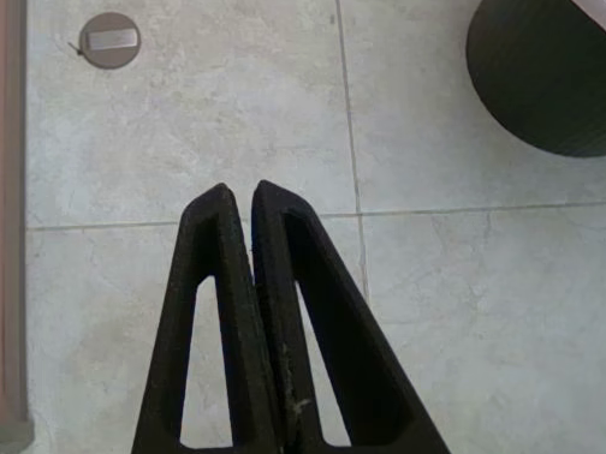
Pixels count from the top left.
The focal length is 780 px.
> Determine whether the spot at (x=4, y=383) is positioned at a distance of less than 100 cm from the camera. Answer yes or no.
yes
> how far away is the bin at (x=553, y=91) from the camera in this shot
roughly 66.0 cm
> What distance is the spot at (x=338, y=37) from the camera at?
roughly 76.1 cm
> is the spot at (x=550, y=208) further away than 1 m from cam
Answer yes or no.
no
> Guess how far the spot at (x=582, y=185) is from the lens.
roughly 74.7 cm
